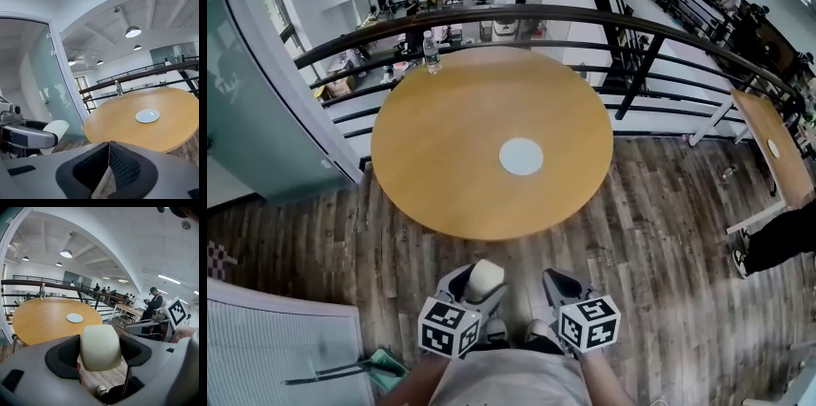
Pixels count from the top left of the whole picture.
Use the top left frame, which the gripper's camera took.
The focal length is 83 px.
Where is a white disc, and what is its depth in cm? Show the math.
Position in the image: (147, 116)
Edges: (135, 116), (159, 116)
Apparent size = 159 - 135 = 24 px
Physical size ≈ 15.3 cm
Depth = focal length × physical size / apparent size = 83 × 15.3 / 24 = 52.9 cm
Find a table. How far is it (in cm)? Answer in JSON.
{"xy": [155, 132], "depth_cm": 36.9}
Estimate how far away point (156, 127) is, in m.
0.396
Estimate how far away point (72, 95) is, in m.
1.324
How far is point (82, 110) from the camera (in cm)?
144.6
